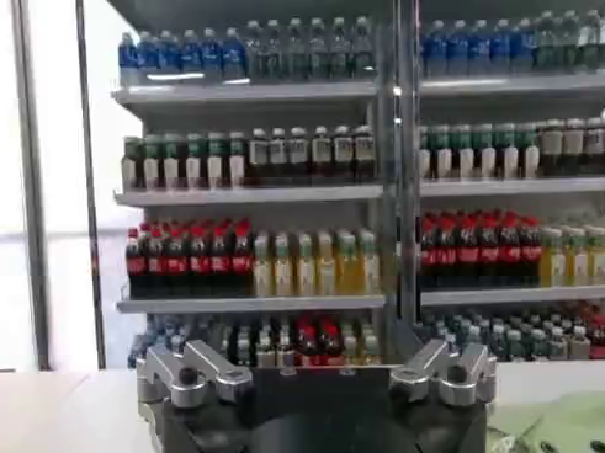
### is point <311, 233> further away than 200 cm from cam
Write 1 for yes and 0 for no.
0

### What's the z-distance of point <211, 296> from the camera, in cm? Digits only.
133.3

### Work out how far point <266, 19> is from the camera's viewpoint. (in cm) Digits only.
152.4

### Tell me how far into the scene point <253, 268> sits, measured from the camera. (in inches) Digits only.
53.7

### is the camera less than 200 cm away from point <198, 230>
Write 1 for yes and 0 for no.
1

